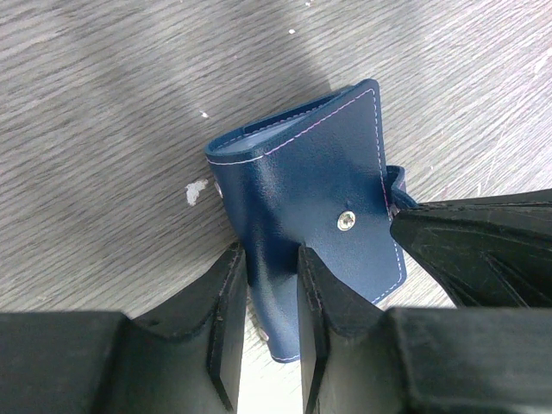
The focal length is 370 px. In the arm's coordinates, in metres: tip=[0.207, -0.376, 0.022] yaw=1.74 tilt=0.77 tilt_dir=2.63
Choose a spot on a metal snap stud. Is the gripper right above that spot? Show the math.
Metal snap stud: at (345, 222)
Going straight down, the gripper lands at: (267, 253)
Offset right in the image ≈ 0.031 m
Offset up in the image ≈ 0.011 m
Image right, in the arm's axes = (cos(yaw), sin(yaw)) = (cos(1.74), sin(1.74)) = (-0.168, 0.986)
Image up, in the arm's axes = (-sin(yaw), cos(yaw)) = (-0.986, -0.168)
Move = offset right * image right + offset up * image up = 0.031 * (-0.168, 0.986) + 0.011 * (-0.986, -0.168) = (-0.016, 0.029) m
Goal = tip + move = (0.207, -0.376) + (-0.016, 0.029) = (0.191, -0.347) m
Distance to move = sqrt((-0.016)^2 + 0.029^2) = 0.033 m
Lined up (within 0.02 m)? 0.033 >= 0.02, so no
